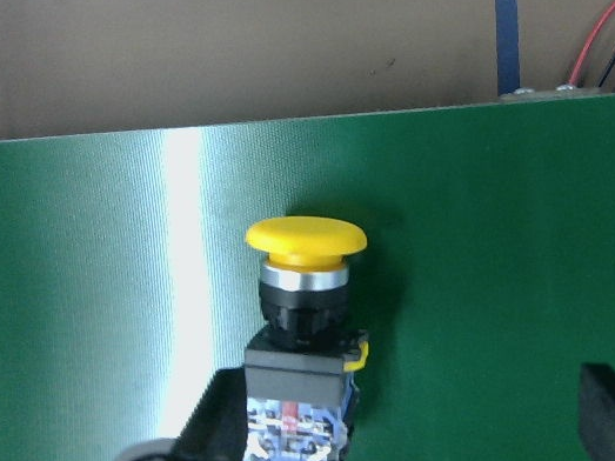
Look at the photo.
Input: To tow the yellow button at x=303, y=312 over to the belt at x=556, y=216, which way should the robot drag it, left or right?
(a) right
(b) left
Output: a
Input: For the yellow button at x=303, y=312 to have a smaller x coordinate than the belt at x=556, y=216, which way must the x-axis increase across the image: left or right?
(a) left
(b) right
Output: b
